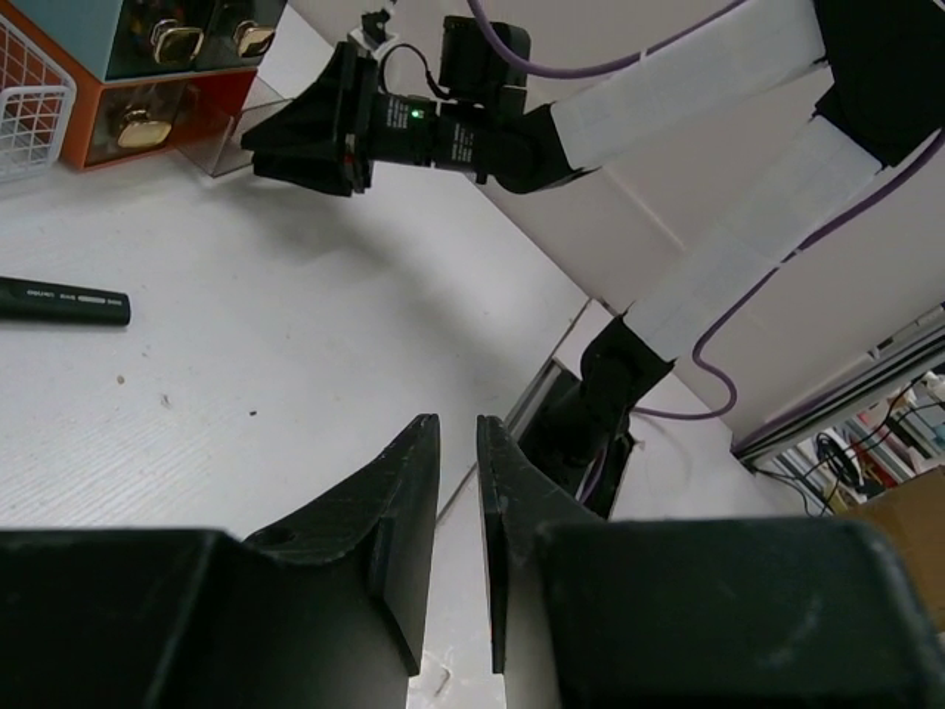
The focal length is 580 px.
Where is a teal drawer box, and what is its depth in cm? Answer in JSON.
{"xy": [123, 40], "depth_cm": 35.8}
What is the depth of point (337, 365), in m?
0.457
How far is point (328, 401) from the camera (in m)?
0.430
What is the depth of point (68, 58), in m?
0.364
